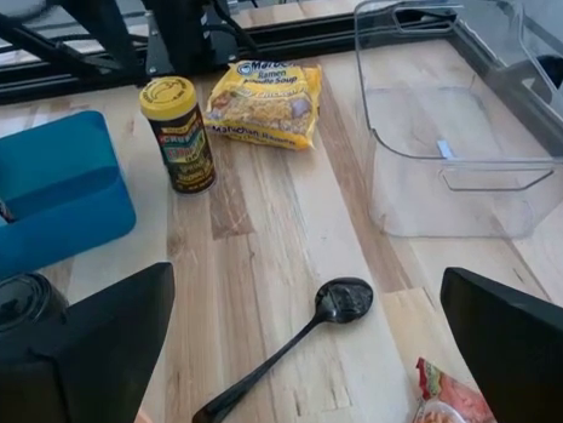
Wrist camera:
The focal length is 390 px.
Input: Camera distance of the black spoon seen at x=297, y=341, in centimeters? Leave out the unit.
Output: 29.7
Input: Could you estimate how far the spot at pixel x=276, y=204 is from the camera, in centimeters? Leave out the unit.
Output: 39.5
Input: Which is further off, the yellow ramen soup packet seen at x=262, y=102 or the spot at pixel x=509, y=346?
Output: yellow ramen soup packet seen at x=262, y=102
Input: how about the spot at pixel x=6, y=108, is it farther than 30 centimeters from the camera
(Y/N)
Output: Y
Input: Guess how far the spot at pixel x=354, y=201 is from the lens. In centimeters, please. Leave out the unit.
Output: 39.0
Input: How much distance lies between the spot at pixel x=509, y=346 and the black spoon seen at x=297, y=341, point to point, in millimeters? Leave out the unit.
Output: 229
